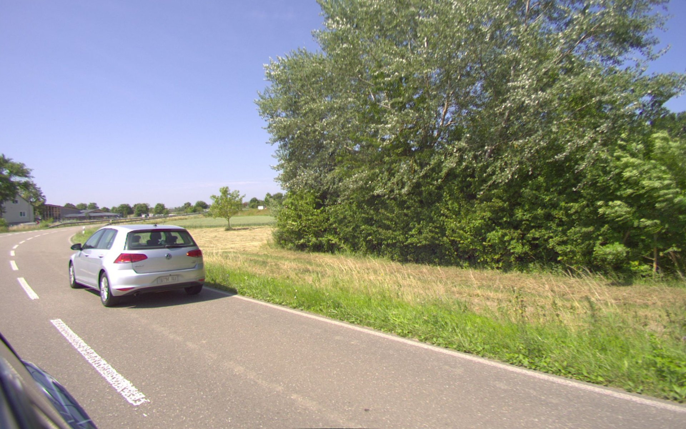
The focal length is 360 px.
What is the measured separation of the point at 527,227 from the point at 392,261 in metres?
5.64

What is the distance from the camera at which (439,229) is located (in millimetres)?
13969

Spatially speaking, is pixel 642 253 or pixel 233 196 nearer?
pixel 642 253

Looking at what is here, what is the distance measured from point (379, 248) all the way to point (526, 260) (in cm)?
639

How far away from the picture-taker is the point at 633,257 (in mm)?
10326

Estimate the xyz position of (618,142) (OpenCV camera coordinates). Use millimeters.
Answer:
(8556, -2096, 10850)

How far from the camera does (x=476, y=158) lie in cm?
1436

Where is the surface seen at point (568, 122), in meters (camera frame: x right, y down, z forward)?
(7.05, -2.71, 10.88)

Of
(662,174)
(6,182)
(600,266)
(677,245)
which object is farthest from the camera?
(6,182)

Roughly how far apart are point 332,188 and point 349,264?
3651mm

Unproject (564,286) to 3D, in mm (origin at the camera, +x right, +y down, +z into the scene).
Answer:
(6791, 2140, 10663)

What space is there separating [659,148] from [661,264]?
314 cm

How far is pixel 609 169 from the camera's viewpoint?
1017 centimetres

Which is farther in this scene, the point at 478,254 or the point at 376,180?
the point at 376,180

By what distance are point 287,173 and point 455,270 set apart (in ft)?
37.5

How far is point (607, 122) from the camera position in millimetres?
10052

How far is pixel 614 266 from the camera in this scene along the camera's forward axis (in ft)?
38.4

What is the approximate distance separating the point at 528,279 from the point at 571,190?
3.15 metres

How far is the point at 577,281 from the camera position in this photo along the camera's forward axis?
429 inches

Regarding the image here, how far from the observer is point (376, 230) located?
15.6 m

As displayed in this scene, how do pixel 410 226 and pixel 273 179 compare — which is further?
pixel 273 179

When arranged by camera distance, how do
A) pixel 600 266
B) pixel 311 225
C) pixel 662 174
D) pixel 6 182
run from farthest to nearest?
pixel 6 182 > pixel 311 225 > pixel 600 266 > pixel 662 174

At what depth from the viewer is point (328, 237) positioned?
19.1 metres
